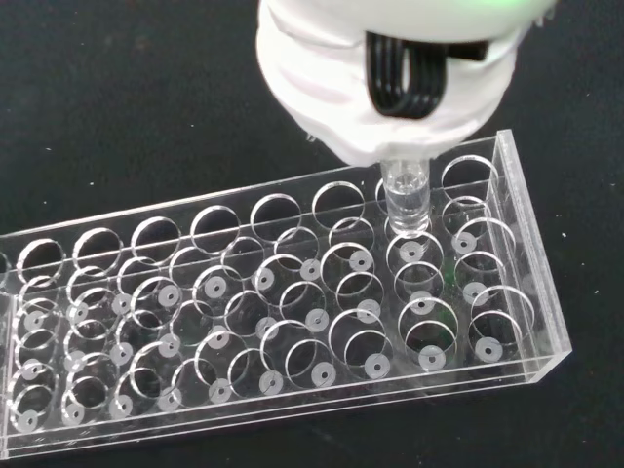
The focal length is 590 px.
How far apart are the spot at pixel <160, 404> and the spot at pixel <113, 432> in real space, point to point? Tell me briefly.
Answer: About 24mm, straight-line.
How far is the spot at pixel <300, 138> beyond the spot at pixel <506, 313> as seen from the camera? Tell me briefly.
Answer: Something like 55mm.
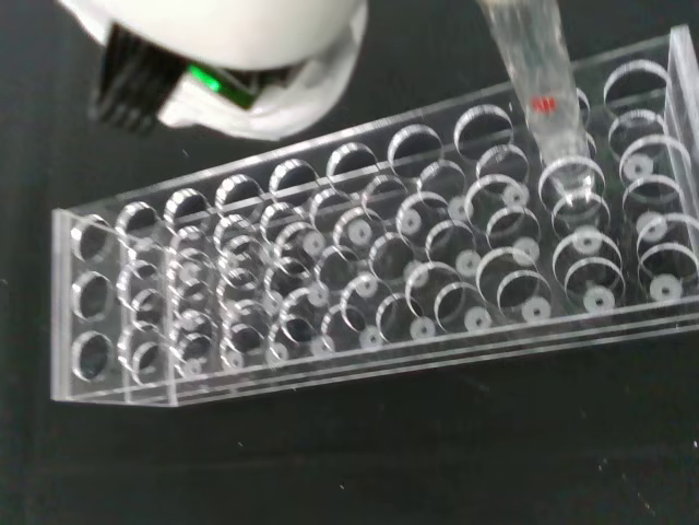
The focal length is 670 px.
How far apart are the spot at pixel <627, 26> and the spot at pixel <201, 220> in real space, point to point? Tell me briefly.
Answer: About 208mm, straight-line.
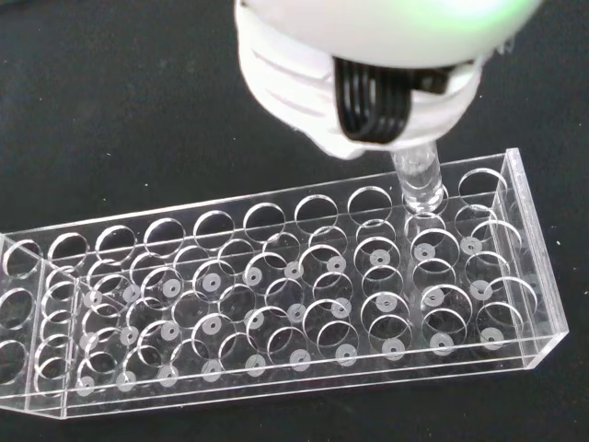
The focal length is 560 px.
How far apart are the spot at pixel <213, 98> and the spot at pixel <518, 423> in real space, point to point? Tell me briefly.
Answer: About 257mm, straight-line.
